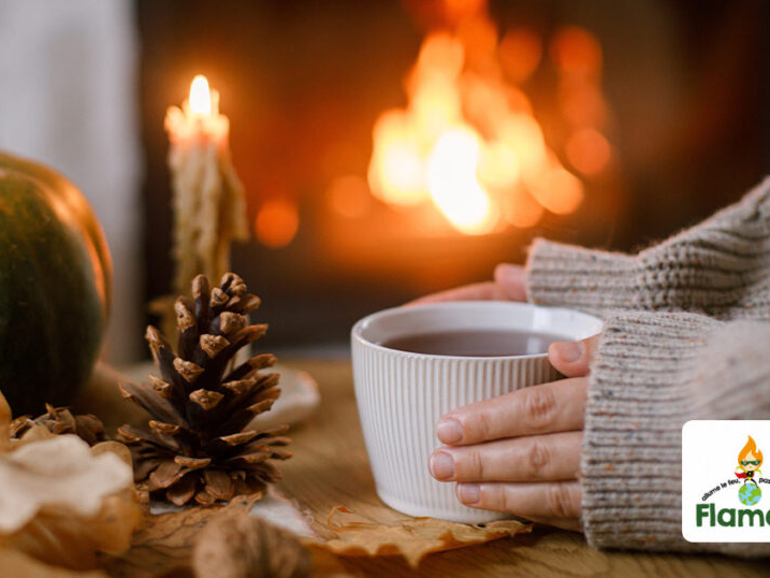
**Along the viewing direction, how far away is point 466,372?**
Approximately 17.4 in.

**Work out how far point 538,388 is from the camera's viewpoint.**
Approximately 17.3 in.

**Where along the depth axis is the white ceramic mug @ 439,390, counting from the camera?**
Approximately 17.5 in.

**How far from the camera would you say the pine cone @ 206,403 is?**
Approximately 18.2 in.

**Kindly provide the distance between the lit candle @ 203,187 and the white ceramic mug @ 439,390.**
Approximately 8.6 in.

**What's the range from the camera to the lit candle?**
Approximately 24.3 in.

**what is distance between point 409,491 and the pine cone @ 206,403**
Approximately 3.4 in.

